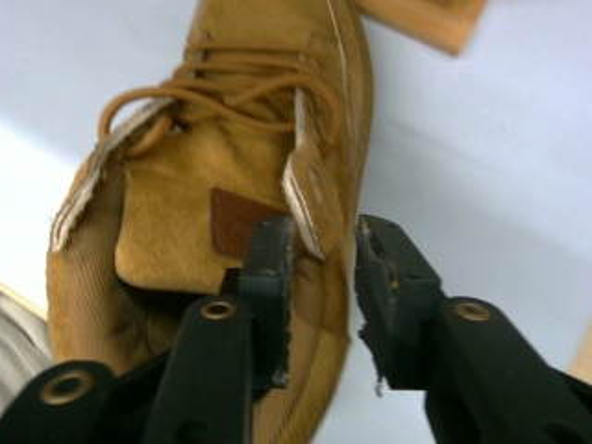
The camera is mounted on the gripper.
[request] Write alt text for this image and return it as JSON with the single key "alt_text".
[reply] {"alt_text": "Close-up of a tan lace-up shoe on a light surface, with the black jaws of a gripper at its edge"}
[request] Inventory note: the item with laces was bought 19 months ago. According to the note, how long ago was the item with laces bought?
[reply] 19 months ago
[request] Not the pixel distance, the real one: how far is point x=374, y=134 from the boot seen at x=213, y=211?
[reply] 0.148 m
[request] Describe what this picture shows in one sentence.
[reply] A black robotic gripper is positioned over a tan lace-up shoe lying on a pale surface, with its jaws around the shoe's side edge.
[request] Quick one: depth of point x=224, y=86?
[reply] 0.168 m
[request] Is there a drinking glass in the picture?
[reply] No, there is no drinking glass in view.
[request] Point x=374, y=134 further away than the boot seen at x=213, y=211?
[reply] yes
